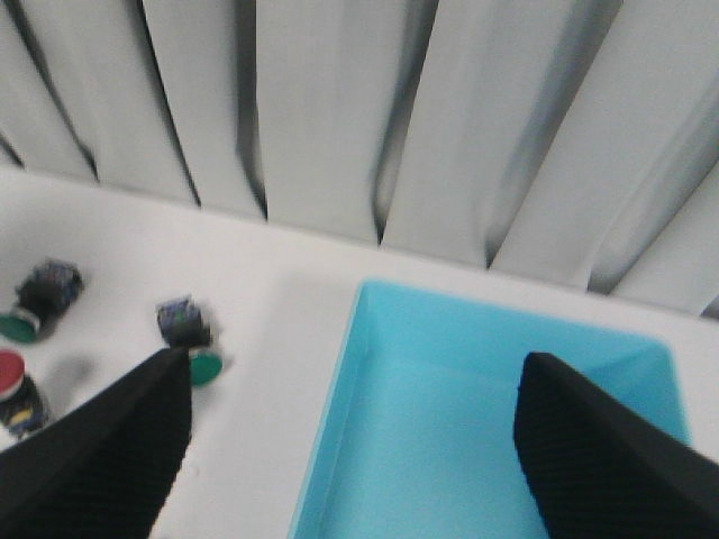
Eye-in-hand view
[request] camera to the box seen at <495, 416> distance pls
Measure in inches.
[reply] 18.8
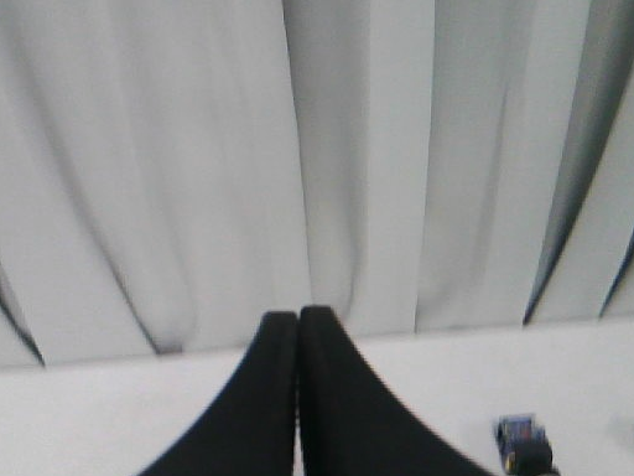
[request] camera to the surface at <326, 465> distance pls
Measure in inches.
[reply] 3.0
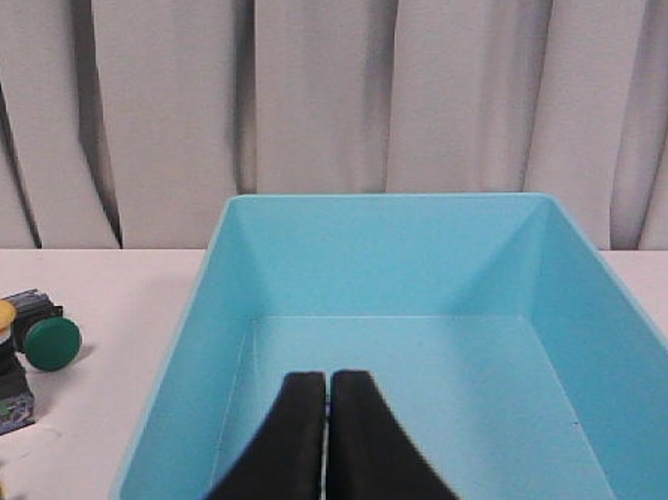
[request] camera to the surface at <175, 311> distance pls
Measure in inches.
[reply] 23.2
